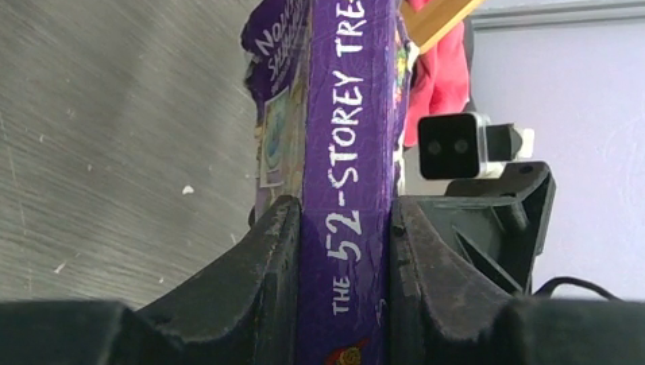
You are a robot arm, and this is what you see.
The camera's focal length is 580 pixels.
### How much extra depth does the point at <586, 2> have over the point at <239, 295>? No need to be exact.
81 centimetres

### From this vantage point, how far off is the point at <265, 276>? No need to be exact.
9 centimetres

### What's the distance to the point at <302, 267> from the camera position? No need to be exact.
13 centimetres

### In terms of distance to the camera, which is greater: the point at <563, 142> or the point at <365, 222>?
The point at <563, 142>

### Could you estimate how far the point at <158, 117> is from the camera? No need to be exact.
38 centimetres

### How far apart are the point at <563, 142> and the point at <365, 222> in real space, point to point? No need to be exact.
81 centimetres

